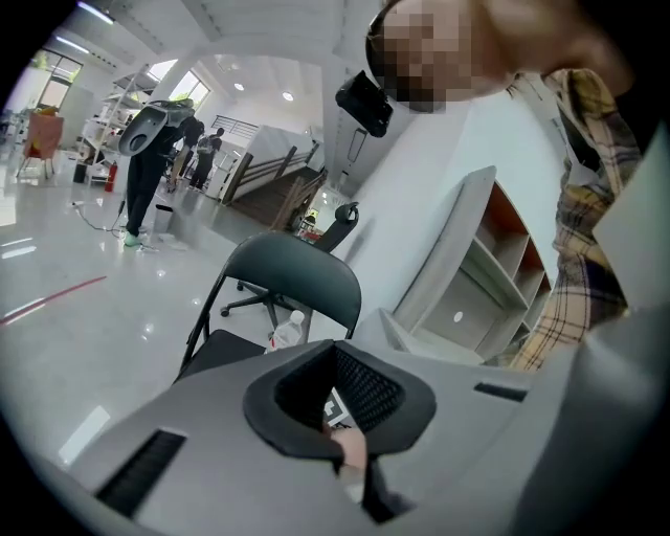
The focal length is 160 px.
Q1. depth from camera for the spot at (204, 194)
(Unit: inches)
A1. 120.3 in

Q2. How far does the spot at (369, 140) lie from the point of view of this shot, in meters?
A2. 2.505 m

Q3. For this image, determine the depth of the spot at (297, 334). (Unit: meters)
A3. 0.407 m

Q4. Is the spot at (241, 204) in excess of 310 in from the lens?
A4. no

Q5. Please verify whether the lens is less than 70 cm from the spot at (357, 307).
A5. yes

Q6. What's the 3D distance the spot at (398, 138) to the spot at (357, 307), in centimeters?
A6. 293.0 cm

